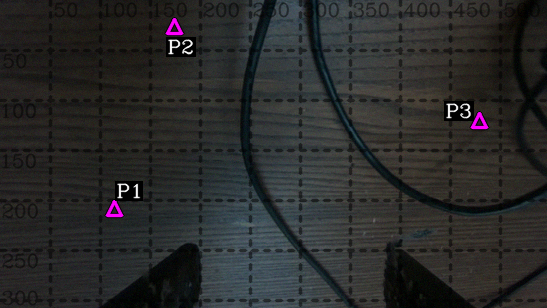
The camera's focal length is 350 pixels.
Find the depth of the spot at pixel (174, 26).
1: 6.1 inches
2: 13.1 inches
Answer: 1: 6.1 inches
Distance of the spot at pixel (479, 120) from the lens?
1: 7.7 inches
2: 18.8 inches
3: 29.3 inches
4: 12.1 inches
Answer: 1: 7.7 inches
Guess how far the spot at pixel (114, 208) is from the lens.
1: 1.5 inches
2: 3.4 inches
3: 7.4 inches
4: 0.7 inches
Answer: 3: 7.4 inches
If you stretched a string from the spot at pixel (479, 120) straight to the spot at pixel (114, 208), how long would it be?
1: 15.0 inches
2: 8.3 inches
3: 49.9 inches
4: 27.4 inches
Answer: 2: 8.3 inches
